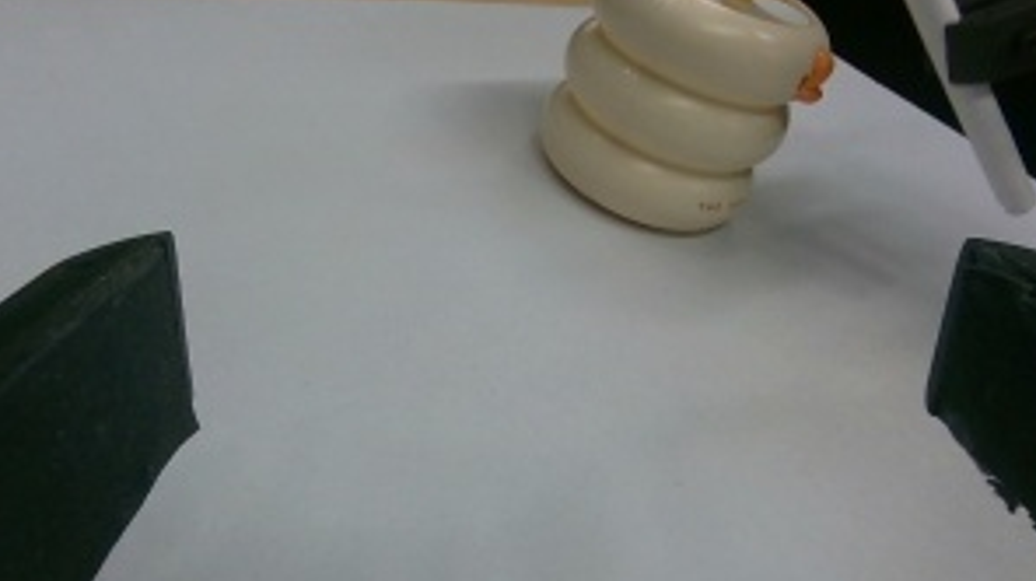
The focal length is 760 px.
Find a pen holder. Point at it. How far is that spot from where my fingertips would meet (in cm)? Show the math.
Where the fingertips would meet: pixel (556, 280), depth ~ 11.2 cm
Pen holder: pixel (691, 68), depth ~ 28.6 cm
Ahead = object depth - fingertip depth = 28.6 - 11.2 = 17.4 cm
Right of the fingertips ~ 6.8 cm
Down from the fingertips ~ -7.0 cm
Total distance = sqrt(ahead**2 + right**2 + down**2) = sqrt(17.4**2 + 6.8**2 + (-7.0)**2) = 19.9 cm
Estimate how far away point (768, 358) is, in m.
0.288
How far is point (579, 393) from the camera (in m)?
0.242
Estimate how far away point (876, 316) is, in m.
0.338
